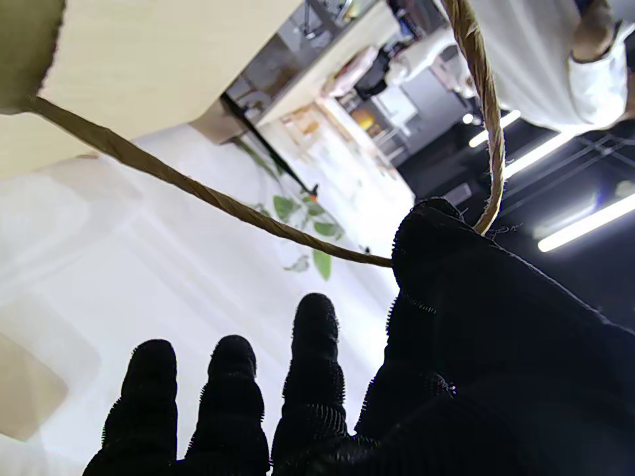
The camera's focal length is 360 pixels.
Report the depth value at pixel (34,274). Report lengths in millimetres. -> Approx. 440 millimetres.
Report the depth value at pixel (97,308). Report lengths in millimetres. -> Approx. 469 millimetres.
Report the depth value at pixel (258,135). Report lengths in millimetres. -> Approx. 1146 millimetres.
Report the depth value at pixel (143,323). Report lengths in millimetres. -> Approx. 504 millimetres.
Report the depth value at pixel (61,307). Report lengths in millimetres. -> Approx. 439 millimetres.
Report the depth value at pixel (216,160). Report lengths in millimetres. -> Approx. 894 millimetres.
